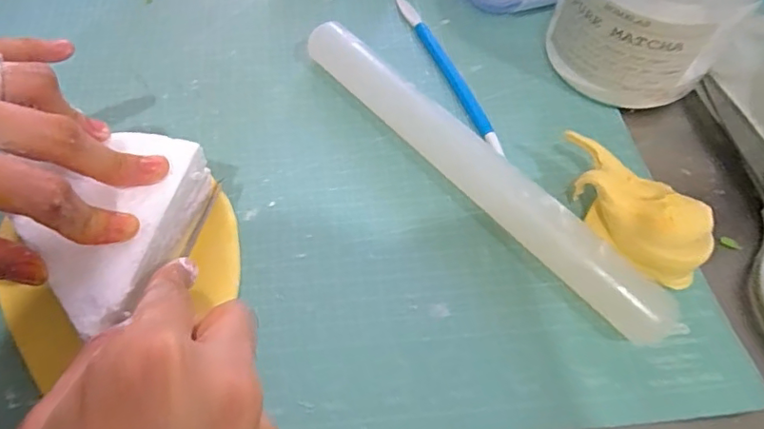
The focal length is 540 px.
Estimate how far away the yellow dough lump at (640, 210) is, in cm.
25.3
